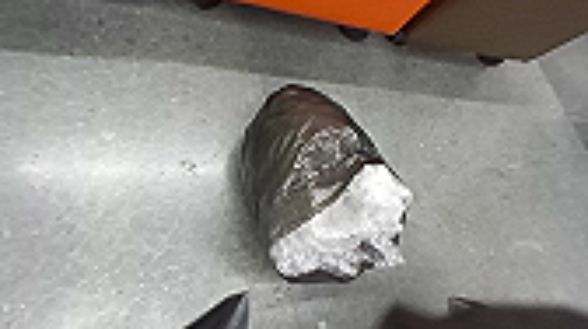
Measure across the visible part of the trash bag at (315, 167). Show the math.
True size ≈ 39.6 cm
Opposite edges: (281, 88), (361, 271)
Size in pixels = √((361 − 281)² + (271 − 88)²) = 200 px
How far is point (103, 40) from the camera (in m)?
0.674
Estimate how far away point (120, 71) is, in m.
0.670
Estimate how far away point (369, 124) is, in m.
0.913
